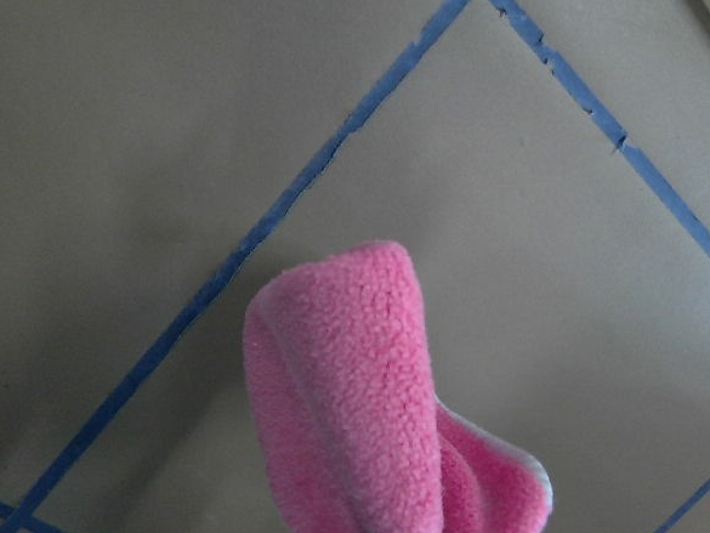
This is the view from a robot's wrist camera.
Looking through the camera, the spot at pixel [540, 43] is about 0.301 meters away.
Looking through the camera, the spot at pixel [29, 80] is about 0.261 meters away.
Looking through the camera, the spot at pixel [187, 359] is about 0.316 meters away.
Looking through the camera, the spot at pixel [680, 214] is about 0.349 meters away.
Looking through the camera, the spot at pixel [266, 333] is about 0.178 meters away.
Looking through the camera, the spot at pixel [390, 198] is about 0.311 meters away.
